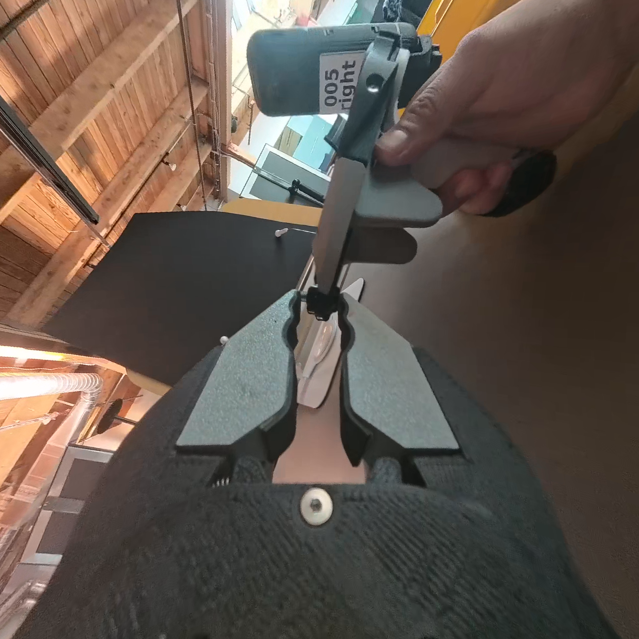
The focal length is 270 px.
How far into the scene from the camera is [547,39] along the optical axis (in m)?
0.123

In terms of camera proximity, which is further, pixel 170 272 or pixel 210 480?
pixel 170 272

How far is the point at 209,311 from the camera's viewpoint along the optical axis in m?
0.379

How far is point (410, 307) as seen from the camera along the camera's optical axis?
275 millimetres

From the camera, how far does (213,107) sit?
15.774 feet

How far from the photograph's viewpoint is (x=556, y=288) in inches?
5.67

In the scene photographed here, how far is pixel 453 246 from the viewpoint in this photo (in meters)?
0.250

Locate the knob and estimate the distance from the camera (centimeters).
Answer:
[319, 304], 14.4 centimeters

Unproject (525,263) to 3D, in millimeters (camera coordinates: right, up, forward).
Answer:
(130, 35, 169)

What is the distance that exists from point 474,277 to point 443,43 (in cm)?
22.8

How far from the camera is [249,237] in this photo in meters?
0.427

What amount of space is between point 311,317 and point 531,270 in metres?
0.237

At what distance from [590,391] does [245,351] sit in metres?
0.141

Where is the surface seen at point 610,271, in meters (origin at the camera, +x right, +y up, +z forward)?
(0.135, 0.022, 0.124)

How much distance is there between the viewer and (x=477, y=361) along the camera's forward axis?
17.0 cm

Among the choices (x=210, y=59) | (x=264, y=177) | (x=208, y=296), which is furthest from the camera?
(x=210, y=59)

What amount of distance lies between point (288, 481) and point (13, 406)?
567.9 centimetres

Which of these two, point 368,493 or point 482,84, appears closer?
point 368,493
